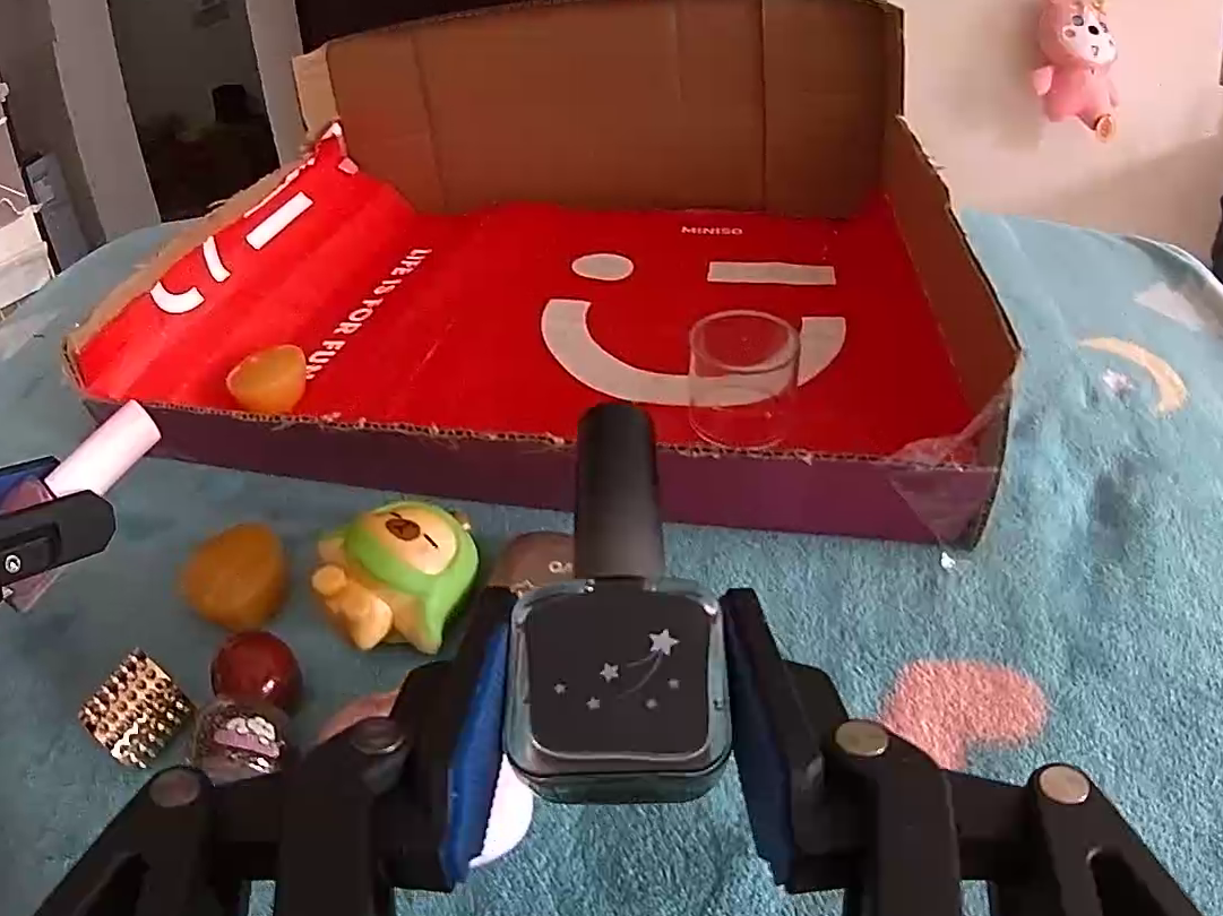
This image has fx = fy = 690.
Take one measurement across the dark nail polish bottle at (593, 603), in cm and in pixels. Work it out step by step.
Physical size ≈ 3.2 cm
Edges: (519, 603), (717, 603)
Size in the image = 717 - 519 = 198 px
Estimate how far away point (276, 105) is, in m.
1.385
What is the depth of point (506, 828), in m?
0.127
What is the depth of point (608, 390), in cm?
26.8
